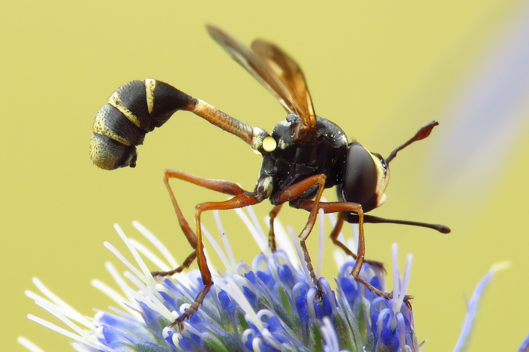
Please report the distance between the lens and the thick-headed fly. In cm, please. Answer: 2.8
Please report the distance between the lens and the spot at pixel (399,211). In cm, please. Answer: 3.5
Please report the distance between the lens and the spot at pixel (297,132). In cm, please. Answer: 2.8
Please report the distance between the lens and the spot at pixel (401,192). In cm, please. Answer: 3.5
Please report the distance between the lens and the spot at pixel (444,76). In cm, please. Answer: 3.5
Please estimate how far the spot at pixel (444,76) lies from the thick-headed fly at (283,155). In cm, please. Answer: 1.1
